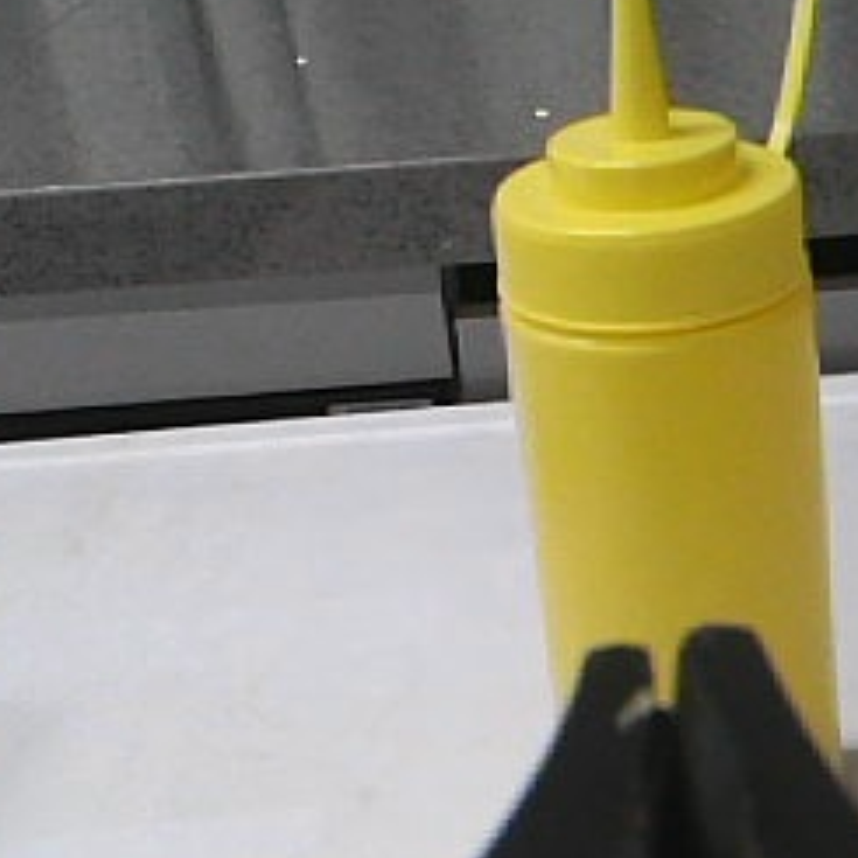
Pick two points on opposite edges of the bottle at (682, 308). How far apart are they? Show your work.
Actual size ≈ 6.1 cm
Edges: (497, 306), (812, 311)
Apparent size = √((812 − 497)² + (311 − 306)²) = 315 px
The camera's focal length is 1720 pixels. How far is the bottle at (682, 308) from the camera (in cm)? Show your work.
Depth = focal length × actual size ÷ apparent size = 1720 × 6.1 ÷ 315 = 33.3 cm
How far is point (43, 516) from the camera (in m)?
0.59
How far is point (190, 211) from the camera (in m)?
0.60
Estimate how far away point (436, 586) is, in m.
0.52
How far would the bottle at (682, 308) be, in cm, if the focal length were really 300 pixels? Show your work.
Depth = focal length × actual size ÷ apparent size = 300 × 6.1 ÷ 315 = 5.8 cm
